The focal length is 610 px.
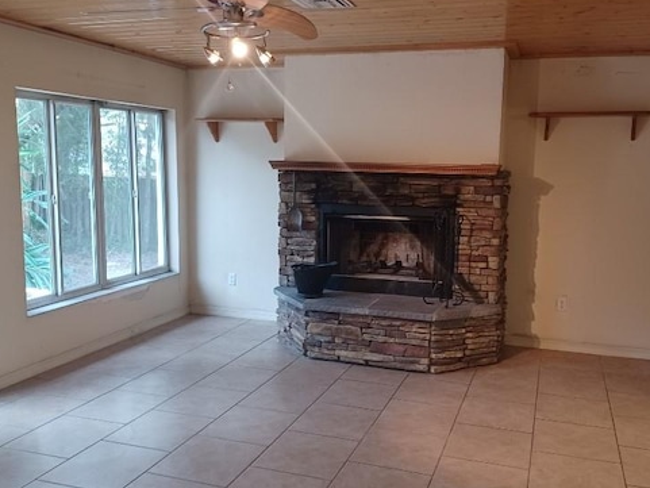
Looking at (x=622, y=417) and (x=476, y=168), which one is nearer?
(x=622, y=417)

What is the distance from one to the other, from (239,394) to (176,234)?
2.20m

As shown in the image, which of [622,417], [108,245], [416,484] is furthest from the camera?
[108,245]

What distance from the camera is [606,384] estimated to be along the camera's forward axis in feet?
13.3

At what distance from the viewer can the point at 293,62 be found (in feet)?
15.9

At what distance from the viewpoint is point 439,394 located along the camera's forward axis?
3.91 metres

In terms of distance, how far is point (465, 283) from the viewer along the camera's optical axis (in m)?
4.49

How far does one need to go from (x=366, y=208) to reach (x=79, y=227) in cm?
218

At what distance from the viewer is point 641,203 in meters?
4.47

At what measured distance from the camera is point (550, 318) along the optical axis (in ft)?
15.8

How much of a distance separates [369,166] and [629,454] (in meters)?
2.54

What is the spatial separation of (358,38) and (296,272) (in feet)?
5.62

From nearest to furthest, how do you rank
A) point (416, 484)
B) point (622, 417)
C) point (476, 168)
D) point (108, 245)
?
point (416, 484) → point (622, 417) → point (476, 168) → point (108, 245)

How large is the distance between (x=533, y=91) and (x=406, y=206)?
4.37ft

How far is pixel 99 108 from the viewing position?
4838 millimetres

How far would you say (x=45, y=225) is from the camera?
175 inches

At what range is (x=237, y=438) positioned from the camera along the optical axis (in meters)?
3.29

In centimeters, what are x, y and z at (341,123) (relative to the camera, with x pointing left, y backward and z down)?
(-13, -475, -93)

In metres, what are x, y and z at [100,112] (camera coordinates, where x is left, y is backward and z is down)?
(1.74, -4.86, -1.02)

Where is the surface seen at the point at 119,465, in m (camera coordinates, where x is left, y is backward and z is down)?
(0.98, -3.00, 1.06)

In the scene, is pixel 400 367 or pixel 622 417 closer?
pixel 622 417

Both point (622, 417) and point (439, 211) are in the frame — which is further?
point (439, 211)

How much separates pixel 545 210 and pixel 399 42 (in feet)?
5.63
